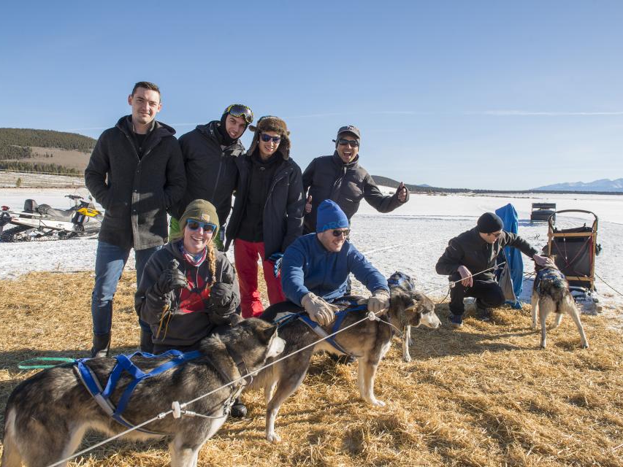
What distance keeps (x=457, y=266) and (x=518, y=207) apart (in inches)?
1293

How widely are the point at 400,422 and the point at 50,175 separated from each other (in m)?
62.0

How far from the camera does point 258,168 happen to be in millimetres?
4305

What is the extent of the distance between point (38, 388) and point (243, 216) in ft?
8.66

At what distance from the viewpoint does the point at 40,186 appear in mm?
38431

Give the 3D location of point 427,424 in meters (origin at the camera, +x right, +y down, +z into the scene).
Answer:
(0.98, 1.61, 3.37)

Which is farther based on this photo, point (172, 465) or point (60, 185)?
point (60, 185)

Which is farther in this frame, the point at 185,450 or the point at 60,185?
the point at 60,185

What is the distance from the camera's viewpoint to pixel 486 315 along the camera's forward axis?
6.30m

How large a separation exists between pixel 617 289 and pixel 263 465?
7.96 meters

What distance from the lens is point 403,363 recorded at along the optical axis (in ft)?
15.1

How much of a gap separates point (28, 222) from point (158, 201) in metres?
11.3

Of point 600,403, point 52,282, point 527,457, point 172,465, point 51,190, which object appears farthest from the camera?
point 51,190

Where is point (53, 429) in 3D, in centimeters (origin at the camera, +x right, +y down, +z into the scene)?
(-134, 102, 208)

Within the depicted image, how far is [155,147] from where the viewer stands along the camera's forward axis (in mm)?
3894

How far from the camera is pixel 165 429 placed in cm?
233

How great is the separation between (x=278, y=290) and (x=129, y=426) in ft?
7.69

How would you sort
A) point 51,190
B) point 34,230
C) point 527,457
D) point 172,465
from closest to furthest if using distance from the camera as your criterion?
1. point 172,465
2. point 527,457
3. point 34,230
4. point 51,190

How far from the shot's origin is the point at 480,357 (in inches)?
191

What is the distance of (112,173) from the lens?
3.83 m

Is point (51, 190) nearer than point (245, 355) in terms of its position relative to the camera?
No

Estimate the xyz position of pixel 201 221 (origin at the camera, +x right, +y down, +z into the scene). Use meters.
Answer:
(-0.86, -0.10, 3.14)

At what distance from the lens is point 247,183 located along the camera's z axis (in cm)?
432
